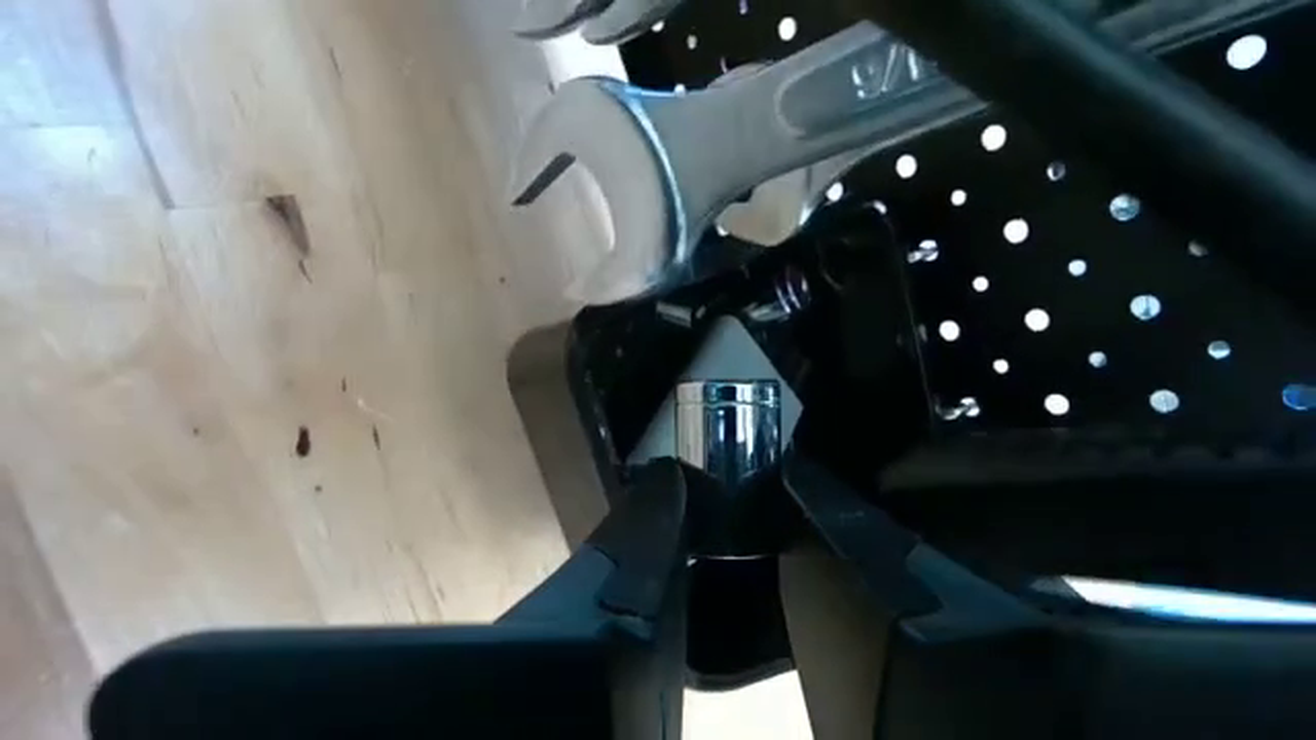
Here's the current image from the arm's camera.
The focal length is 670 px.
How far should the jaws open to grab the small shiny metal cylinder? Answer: Probably around 0.6 in.
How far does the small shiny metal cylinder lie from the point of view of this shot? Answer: The depth is 3.9 in.
